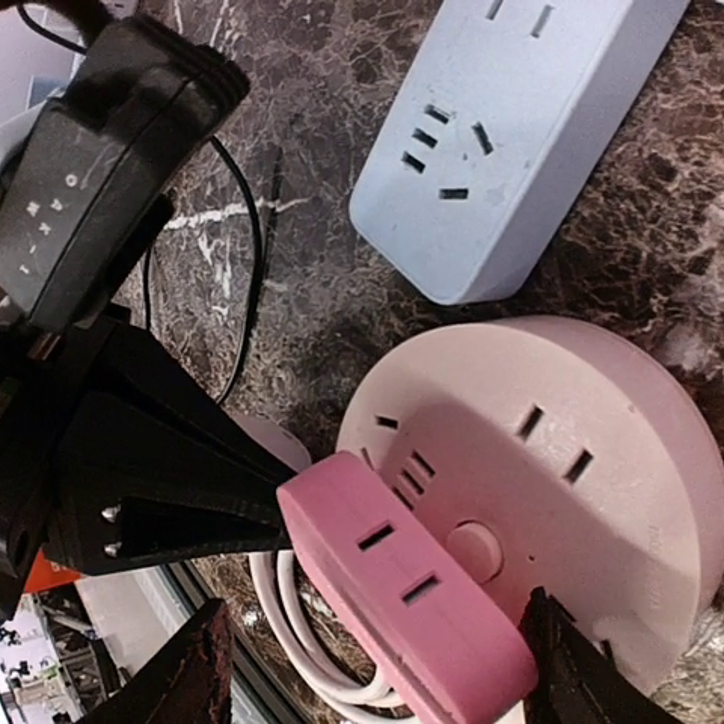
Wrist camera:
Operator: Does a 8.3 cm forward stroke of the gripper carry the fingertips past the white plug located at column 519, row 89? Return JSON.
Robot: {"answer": true}
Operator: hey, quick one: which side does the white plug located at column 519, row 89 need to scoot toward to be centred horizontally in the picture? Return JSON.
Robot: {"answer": "left"}
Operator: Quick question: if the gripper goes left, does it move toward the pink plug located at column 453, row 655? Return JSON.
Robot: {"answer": false}
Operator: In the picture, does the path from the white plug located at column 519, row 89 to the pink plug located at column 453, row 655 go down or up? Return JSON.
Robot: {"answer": "down"}
